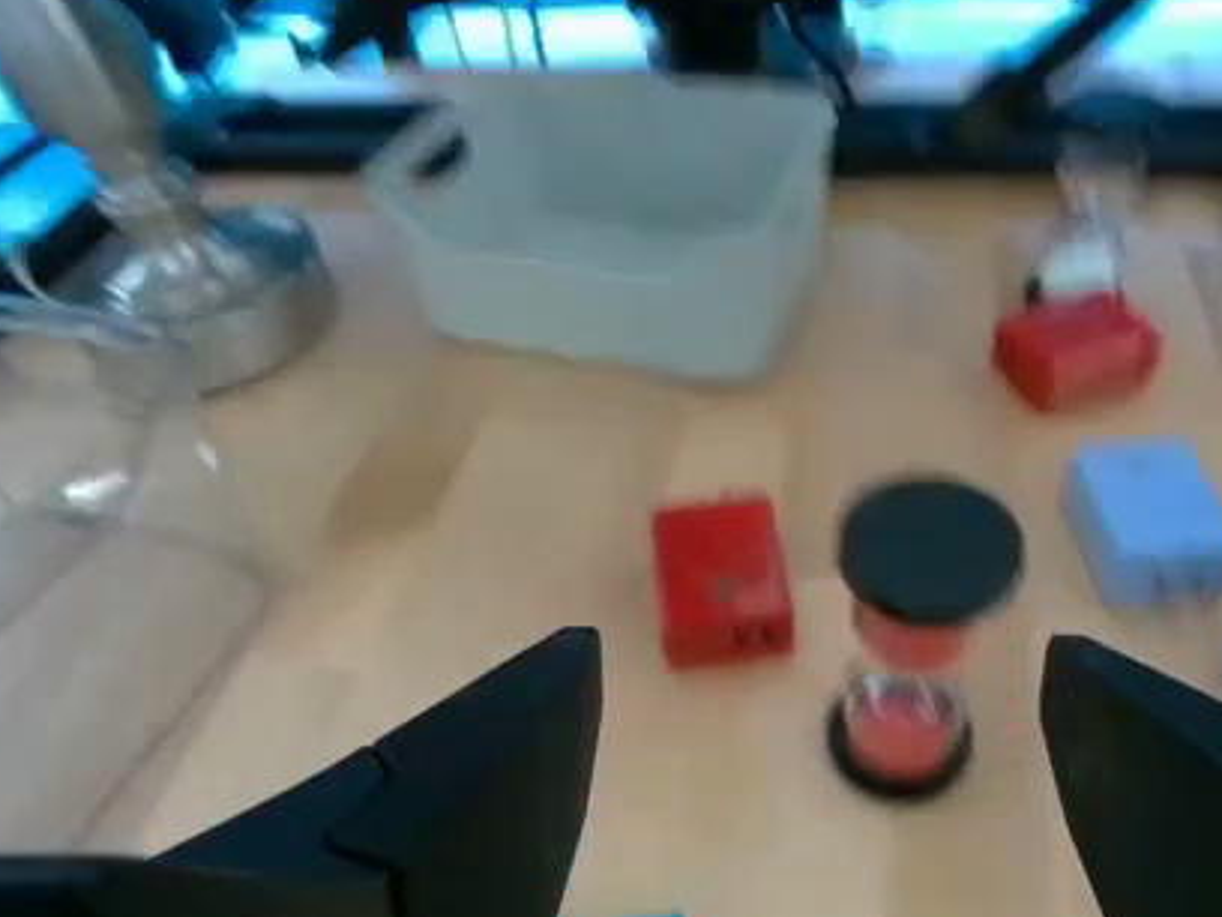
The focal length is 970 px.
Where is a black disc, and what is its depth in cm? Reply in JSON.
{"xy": [929, 534], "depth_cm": 24.3}
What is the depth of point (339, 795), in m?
0.066
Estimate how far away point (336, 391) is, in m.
0.464
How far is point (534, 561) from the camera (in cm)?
37.9
